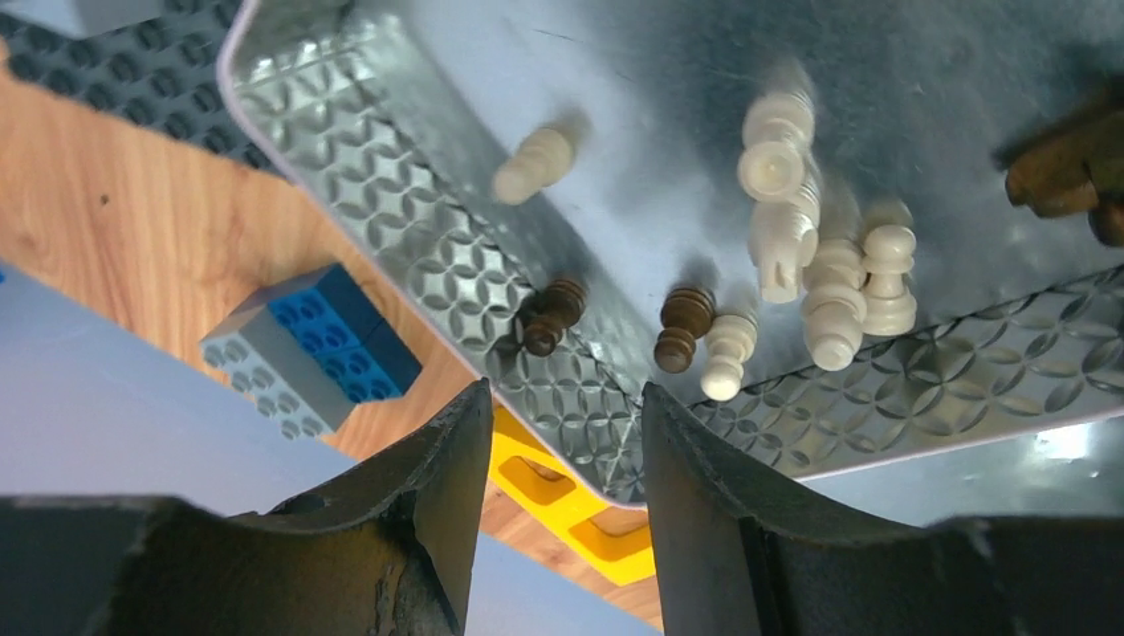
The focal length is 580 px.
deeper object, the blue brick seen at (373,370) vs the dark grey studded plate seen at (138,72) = blue brick
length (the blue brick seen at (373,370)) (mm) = 37
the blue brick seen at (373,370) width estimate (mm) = 26
